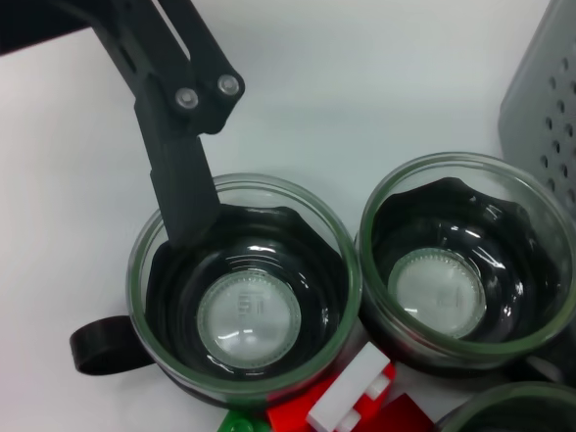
The 3D distance between point (324,42) and point (243,126) comes to 2.5 inches.
Weighing point (232,309) against point (243,126) for camera distance, the nearer is point (232,309).
The camera's distance to point (356,176) comes out to 10.2 inches.
Point (272,313) sits 9.0 inches from the camera.
The difference in camera distance, point (324,42) minus point (293,380), is 4.4 inches.
Point (232,309) and point (356,176) are 3.1 inches apart.
